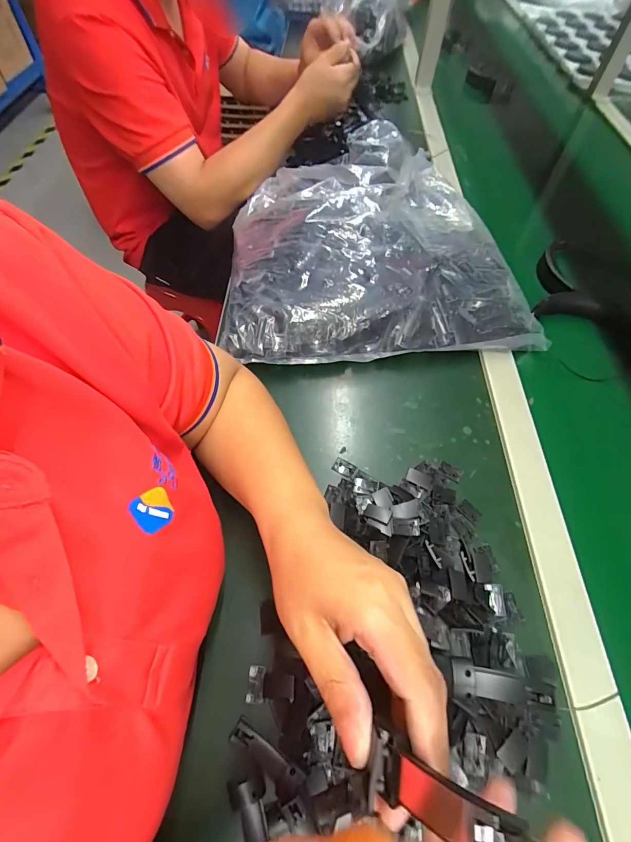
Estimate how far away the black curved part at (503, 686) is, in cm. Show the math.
Edge pixels: (452, 677), (555, 690)
True size ≈ 6.7 cm
Size in pixels = √((555 - 452)² + (690 - 677)²) = 104 px
Focal length ≈ 380 px
Depth = focal length × true size / size in pixels = 380 × 6.7 / 104 = 24.5 cm
